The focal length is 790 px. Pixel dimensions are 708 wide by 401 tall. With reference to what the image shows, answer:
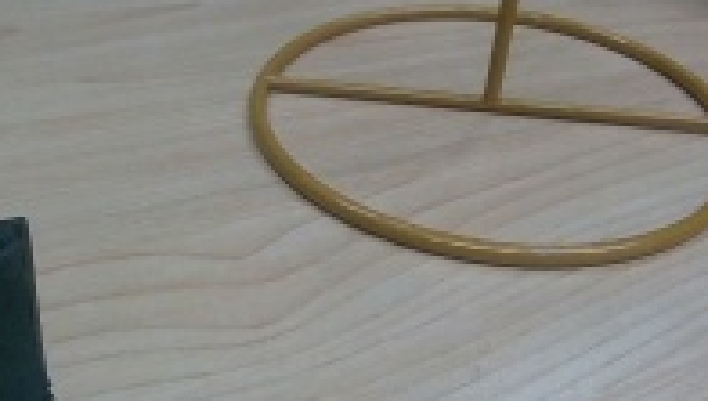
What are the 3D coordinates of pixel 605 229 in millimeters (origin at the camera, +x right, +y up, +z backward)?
(69, -8, -216)

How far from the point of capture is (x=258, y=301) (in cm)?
18.8

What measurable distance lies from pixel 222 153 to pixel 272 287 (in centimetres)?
6.3

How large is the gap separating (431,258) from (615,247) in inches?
1.91

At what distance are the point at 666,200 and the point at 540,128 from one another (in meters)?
0.049

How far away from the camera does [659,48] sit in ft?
1.033

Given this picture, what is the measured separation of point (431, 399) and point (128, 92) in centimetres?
15.9

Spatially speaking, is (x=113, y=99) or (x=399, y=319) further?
(x=113, y=99)

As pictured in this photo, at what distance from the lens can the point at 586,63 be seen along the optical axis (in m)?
0.300

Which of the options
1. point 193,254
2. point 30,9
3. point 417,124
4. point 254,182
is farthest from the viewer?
point 30,9

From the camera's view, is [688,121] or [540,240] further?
[688,121]

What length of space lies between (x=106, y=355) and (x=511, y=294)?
9.7cm

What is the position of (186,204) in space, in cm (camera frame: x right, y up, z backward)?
(-4.7, -0.1, -21.7)

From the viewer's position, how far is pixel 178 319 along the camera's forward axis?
0.181 metres

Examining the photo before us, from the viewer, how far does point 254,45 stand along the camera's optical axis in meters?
0.301

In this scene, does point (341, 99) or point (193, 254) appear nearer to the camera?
point (193, 254)

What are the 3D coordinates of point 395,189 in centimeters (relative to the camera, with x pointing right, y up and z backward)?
(1.2, 0.3, -22.7)

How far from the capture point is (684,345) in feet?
0.598

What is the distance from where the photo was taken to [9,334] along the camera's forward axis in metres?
0.080

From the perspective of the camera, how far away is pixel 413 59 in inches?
11.66

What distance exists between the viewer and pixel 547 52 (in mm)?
306

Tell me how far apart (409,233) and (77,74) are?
14.2 cm

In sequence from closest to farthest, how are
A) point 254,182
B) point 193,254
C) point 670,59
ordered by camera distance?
point 193,254, point 254,182, point 670,59
